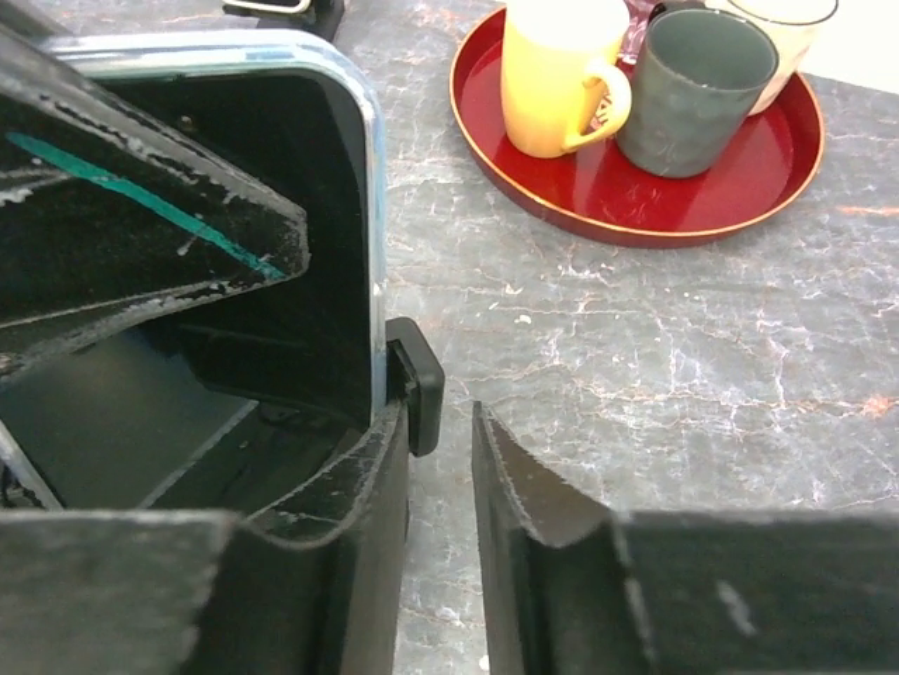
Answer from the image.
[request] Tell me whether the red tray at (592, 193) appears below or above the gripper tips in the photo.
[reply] In the photo, the red tray at (592, 193) is above the gripper tips.
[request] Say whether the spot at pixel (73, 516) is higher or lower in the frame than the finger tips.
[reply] In the frame, the spot at pixel (73, 516) appears lower than the finger tips.
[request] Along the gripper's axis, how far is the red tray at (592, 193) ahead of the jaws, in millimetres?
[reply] It's 277 mm.
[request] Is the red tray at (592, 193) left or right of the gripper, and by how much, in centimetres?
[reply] 11.5 cm right or so.
